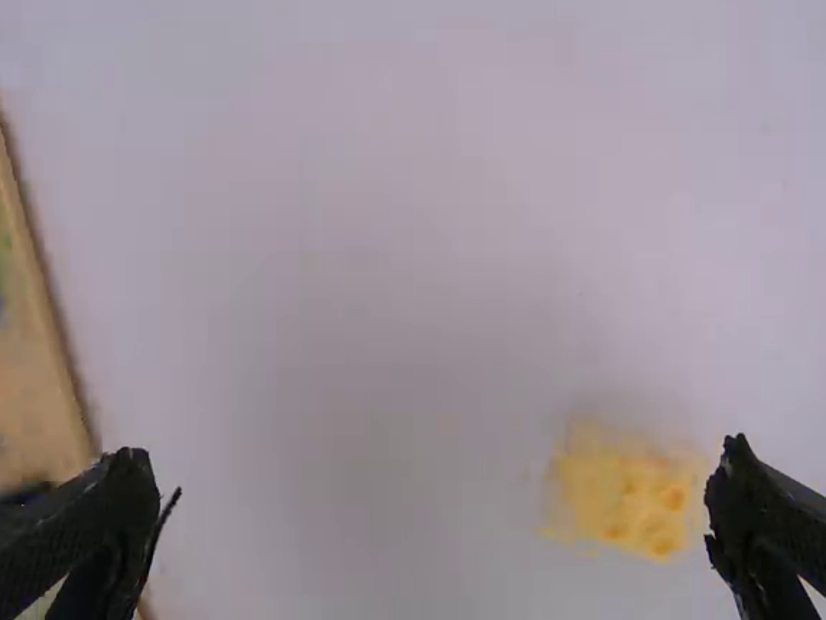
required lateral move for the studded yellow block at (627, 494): right
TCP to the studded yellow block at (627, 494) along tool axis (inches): 2.9
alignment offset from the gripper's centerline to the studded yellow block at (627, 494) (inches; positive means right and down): 2.8, 3.3
